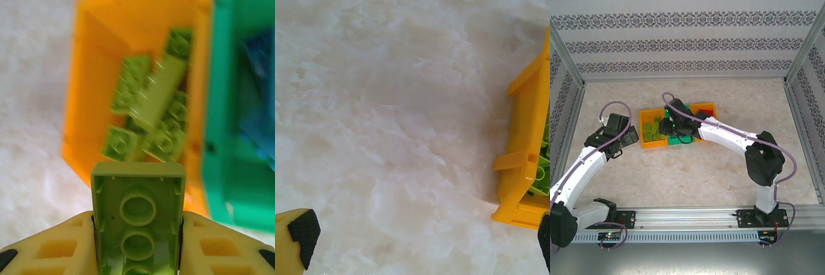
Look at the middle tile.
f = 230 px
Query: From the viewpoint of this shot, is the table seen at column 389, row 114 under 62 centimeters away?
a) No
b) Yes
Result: b) Yes
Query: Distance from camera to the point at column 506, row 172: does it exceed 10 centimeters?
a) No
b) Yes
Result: b) Yes
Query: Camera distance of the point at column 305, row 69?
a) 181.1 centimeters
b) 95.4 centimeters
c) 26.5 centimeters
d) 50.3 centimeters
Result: c) 26.5 centimeters
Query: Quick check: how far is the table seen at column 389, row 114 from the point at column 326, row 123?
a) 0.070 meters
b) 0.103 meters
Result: a) 0.070 meters
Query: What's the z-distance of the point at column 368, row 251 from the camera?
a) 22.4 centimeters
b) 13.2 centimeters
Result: a) 22.4 centimeters
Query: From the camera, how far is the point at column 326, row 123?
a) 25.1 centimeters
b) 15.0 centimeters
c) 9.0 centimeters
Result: a) 25.1 centimeters
